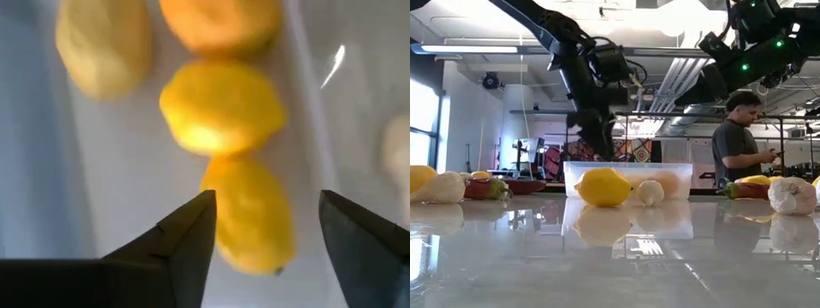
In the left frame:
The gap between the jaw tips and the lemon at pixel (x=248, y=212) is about 1in.
